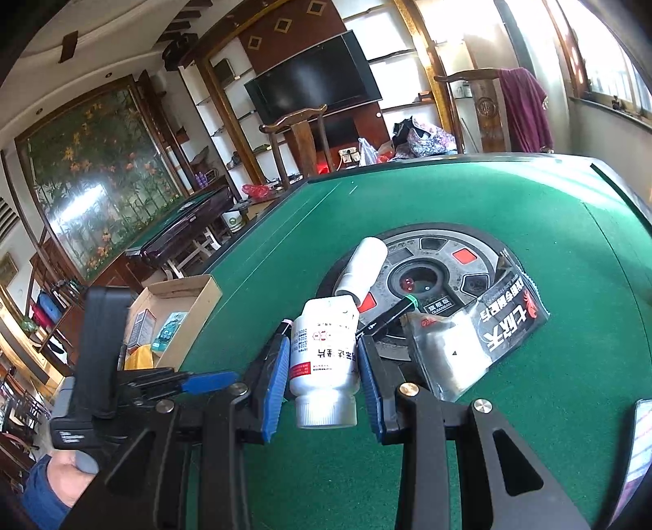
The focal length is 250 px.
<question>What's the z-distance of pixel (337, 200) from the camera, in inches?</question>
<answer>Approx. 20.5 inches.</answer>
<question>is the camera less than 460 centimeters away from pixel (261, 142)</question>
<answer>Yep.</answer>
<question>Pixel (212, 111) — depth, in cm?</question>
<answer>Approx. 234.5 centimeters.</answer>
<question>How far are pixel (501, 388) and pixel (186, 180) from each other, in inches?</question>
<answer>Approx. 146.0 inches.</answer>
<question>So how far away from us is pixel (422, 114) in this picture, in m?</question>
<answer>Approx. 1.679 meters.</answer>
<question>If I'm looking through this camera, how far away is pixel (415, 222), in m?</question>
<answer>Approx. 0.342 meters.</answer>
